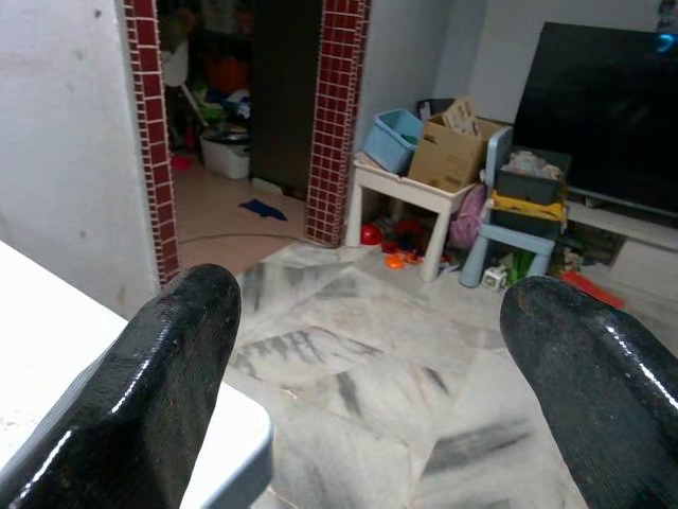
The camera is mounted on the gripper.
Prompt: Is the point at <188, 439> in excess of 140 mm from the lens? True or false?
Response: False

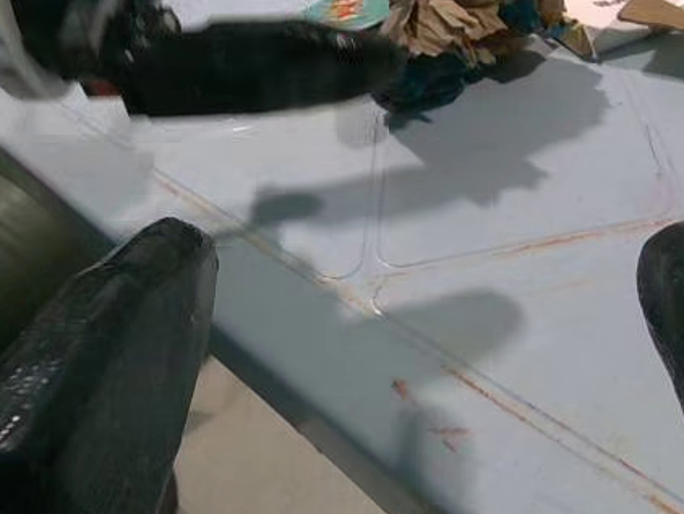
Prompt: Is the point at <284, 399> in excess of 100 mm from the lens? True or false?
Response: True

